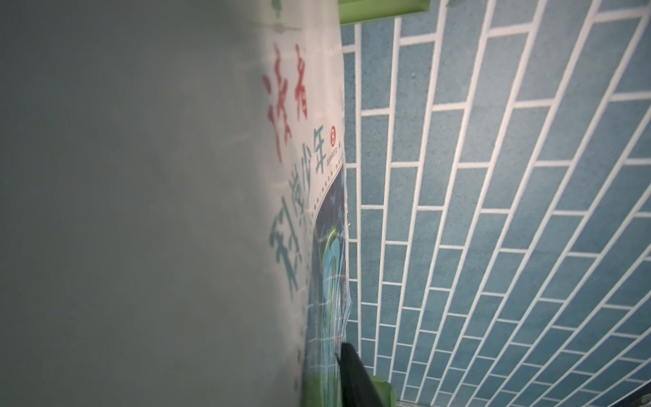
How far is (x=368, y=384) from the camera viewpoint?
0.071 metres

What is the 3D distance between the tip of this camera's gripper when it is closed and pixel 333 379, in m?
0.016

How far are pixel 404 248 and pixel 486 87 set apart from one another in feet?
0.741

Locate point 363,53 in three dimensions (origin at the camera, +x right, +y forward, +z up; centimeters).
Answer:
(5.1, 24.8, 17.2)

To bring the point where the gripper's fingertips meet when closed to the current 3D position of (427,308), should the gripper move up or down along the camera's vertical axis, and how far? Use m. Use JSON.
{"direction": "down", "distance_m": 0.107}

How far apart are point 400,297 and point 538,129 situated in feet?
1.030

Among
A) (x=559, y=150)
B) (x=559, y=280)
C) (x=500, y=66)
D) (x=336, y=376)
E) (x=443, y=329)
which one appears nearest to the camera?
(x=336, y=376)

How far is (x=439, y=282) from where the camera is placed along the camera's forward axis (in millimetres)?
402

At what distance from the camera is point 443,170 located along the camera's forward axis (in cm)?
30.1

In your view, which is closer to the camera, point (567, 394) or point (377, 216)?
point (377, 216)

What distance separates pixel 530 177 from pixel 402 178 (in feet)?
0.492

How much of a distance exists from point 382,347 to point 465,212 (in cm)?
37.5

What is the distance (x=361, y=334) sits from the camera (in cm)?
53.7

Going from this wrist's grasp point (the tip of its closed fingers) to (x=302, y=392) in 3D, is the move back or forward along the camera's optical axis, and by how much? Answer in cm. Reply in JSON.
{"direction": "back", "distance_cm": 1.8}

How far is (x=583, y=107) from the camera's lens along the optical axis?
0.237 metres

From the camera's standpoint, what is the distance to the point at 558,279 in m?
0.349

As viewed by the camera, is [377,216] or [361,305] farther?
[361,305]

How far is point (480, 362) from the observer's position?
0.499 metres

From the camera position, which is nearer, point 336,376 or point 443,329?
point 336,376

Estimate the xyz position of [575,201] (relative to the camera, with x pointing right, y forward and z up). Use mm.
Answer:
(327, 287, 25)

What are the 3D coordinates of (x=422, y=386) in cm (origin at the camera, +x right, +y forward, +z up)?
(28.5, 60.7, -40.8)

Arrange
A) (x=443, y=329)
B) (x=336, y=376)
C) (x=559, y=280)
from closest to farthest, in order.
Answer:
(x=336, y=376)
(x=559, y=280)
(x=443, y=329)

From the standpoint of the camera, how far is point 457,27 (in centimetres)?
22.3

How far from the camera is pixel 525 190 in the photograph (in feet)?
0.959

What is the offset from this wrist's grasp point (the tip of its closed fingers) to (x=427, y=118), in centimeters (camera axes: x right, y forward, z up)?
(13.3, 17.8, 16.7)

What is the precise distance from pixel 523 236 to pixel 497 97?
0.631 ft

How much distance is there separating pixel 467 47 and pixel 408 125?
3.29 inches
